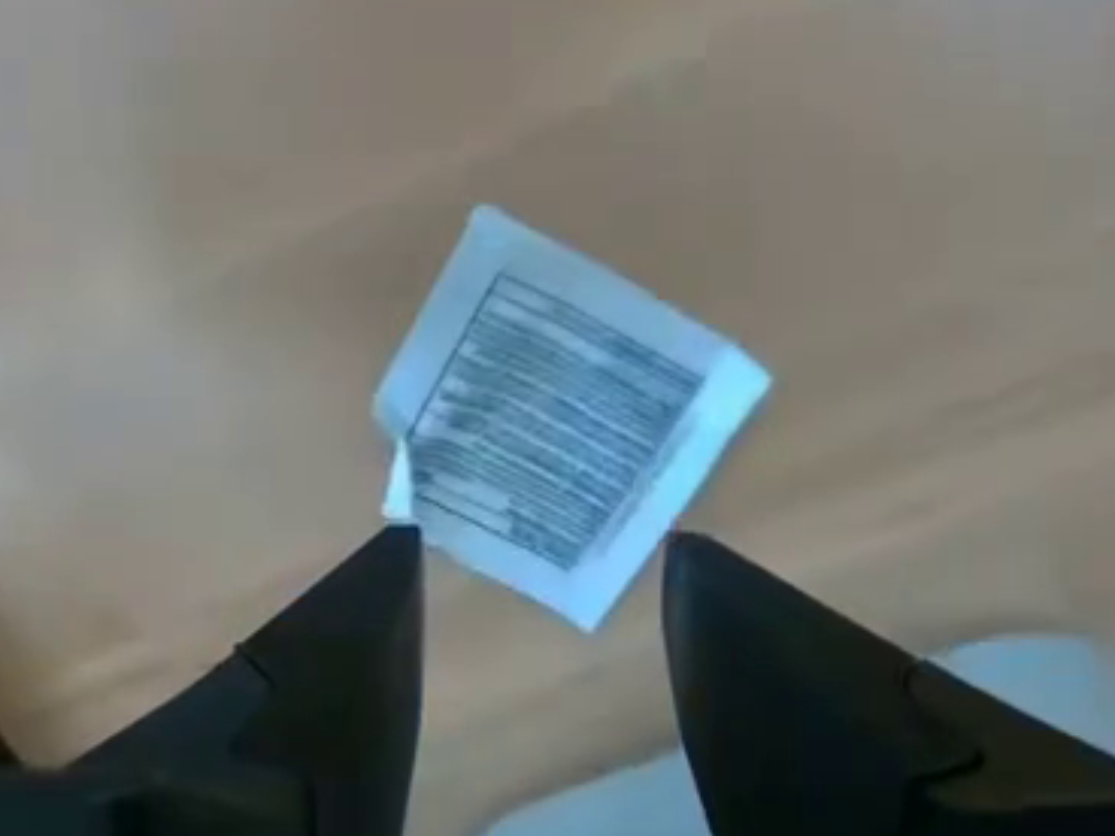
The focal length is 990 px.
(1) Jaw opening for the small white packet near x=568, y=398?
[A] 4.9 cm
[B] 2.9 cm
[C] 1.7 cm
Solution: [A] 4.9 cm
